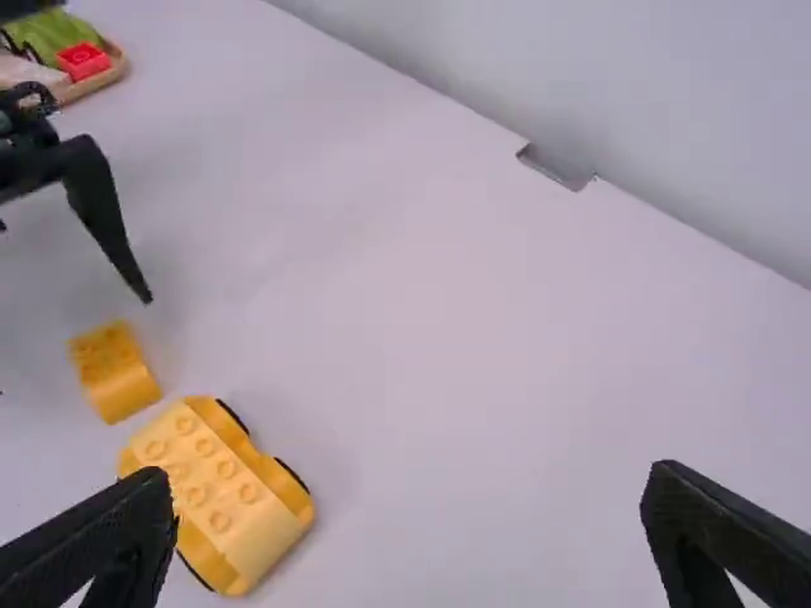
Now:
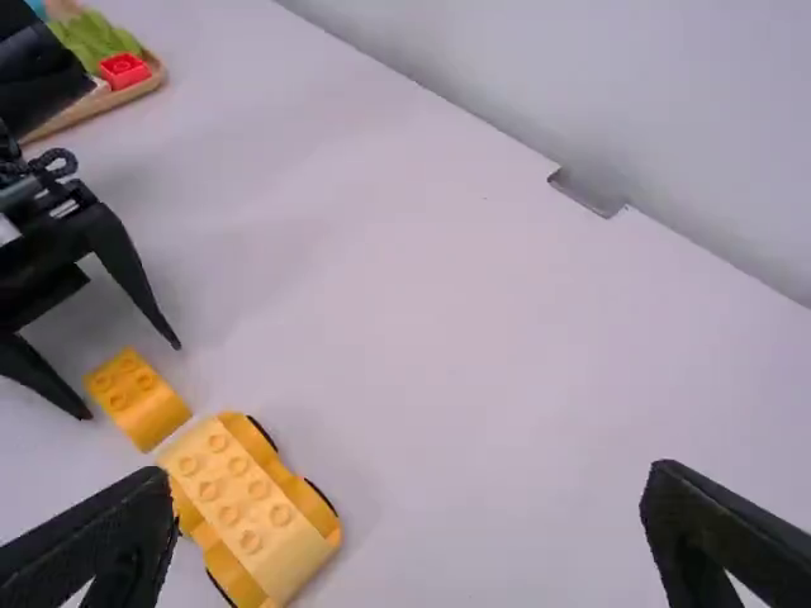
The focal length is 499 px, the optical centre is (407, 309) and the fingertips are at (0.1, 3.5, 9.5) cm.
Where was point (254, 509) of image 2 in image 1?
[222, 489]
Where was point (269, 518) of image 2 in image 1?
[238, 497]
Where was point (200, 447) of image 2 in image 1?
[168, 430]
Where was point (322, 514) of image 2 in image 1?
[293, 493]
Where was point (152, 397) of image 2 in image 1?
[126, 374]
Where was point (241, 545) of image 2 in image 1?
[210, 524]
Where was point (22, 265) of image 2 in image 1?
out of view
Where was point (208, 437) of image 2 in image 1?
[175, 421]
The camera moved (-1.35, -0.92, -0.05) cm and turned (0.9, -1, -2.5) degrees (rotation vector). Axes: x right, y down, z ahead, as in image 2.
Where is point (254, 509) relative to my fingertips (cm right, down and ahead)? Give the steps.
In image 1: (222, 489)
Lens distortion: small
Corrected for the turn = (222, 489) rotated by (-0.9, 1, 2.5) degrees = (223, 489)
Shift in x = 223 − 254 = -31 px
Pixels from centre = 223 − 407 = -184 px
Depth = (focal length × move right − pixels from centre × move ahead) / shift = (499 × (-1.35) − (-184) × (-0.05)) / (-31) = (-673.65 − 9.2) / (-31) = -682.85 / (-31) = 22.0 cm
Right of the camera = (x − centre x) × depth / focal length = (254 − 407) × 22.0 / 499 = -6.7 cm
Down from the camera = (y − centre y) × depth / focal length = (509 − 309) × 22.0 / 499 = 8.8 cm
Offset = (right, down, depth) − fingertips = (-6.7, 8.8, 22.0) − (0.1, 3.5, 9.5) = (-6.8, 5.3, 12.5) cm
Between the fingers? no
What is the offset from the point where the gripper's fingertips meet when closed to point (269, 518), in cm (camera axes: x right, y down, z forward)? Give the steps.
In image 1: (238, 497)
Lens distortion: small
Corrected for the turn = (238, 497) rotated by (-0.9, 1, 2.5) degrees = (238, 497)
Shift in x = 238 − 269 = -31 px
Pixels from centre = 238 − 407 = -169 px
Depth = (focal length × move right − pixels from centre × move ahead) / shift = (499 × (-1.35) − (-169) × (-0.05)) / (-31) = (-673.65 − 8.45) / (-31) = -682.1 / (-31) = 22.0 cm
Right of the camera = (x − centre x) × depth / focal length = (269 − 407) × 22.0 / 499 = -6.1 cm
Down from the camera = (y − centre y) × depth / focal length = (518 − 309) × 22.0 / 499 = 9.2 cm
Offset = (right, down, depth) − fingertips = (-6.1, 9.2, 22.0) − (0.1, 3.5, 9.5) = (-6.2, 5.7, 12.5) cm
Between the fingers? no
